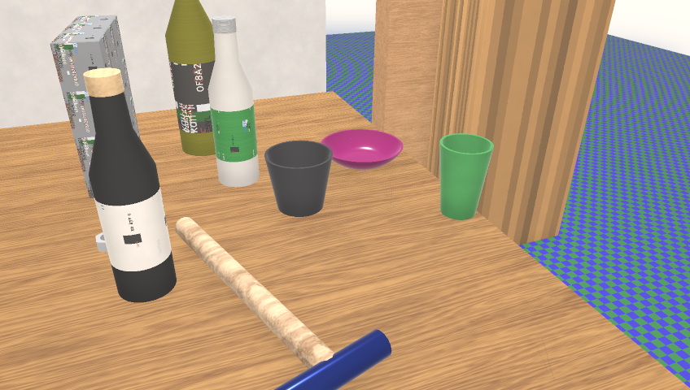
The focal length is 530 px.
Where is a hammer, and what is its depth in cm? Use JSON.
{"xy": [286, 324], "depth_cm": 48.1}
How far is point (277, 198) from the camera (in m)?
0.69
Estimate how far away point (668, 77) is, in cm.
410.4
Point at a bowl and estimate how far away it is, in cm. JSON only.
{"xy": [363, 148], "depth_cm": 87.6}
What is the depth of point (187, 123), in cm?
83.1
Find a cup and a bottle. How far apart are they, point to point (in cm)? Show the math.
Cup: at (463, 173), depth ≈ 65.0 cm
Bottle: at (232, 110), depth ≈ 70.8 cm
Offset across the image ≈ 31.0 cm
Depth offset = 70.8 - 65.0 = 5.8 cm
Total distance = √(offset across the image² + depth offset²) = √(31.0² + 5.8²) = 31.5 cm
